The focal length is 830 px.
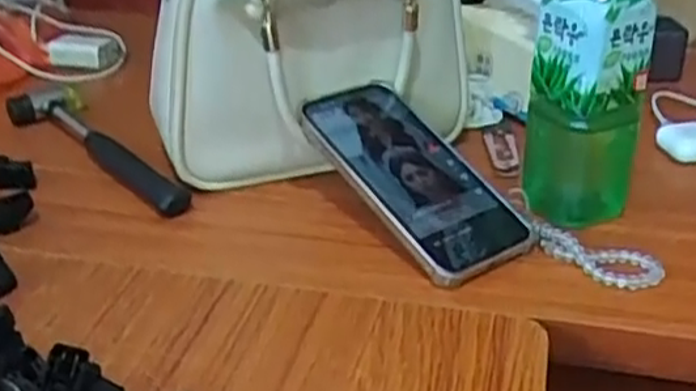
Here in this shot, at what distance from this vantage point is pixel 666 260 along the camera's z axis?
1.642 feet

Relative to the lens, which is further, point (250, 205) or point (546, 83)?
point (250, 205)

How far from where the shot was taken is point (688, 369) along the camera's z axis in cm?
45.4

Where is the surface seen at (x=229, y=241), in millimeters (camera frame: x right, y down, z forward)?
(-76, 29, 532)

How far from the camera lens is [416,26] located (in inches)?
22.93

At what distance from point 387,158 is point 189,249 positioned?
137 millimetres

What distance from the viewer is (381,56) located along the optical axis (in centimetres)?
60.9

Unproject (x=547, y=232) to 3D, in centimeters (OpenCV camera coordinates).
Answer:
(12.5, 2.3, 51.5)

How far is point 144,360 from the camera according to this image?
43.6 cm

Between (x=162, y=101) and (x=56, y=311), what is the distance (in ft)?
0.577

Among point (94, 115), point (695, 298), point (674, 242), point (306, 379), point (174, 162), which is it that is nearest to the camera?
point (306, 379)

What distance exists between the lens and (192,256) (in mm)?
514

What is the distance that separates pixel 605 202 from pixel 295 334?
236 millimetres

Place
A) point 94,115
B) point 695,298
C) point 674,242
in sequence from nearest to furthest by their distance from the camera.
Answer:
point 695,298 → point 674,242 → point 94,115

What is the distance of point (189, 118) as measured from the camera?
1.917 ft

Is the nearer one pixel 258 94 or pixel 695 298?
pixel 695 298

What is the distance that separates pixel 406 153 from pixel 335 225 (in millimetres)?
68

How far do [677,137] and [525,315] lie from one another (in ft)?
0.792

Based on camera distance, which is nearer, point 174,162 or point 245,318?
point 245,318

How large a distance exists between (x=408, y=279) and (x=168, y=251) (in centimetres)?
15.0

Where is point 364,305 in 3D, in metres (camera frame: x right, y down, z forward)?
(0.009, 0.063, 0.472)

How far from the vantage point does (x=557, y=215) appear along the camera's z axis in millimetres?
551

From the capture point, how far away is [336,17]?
0.590 meters
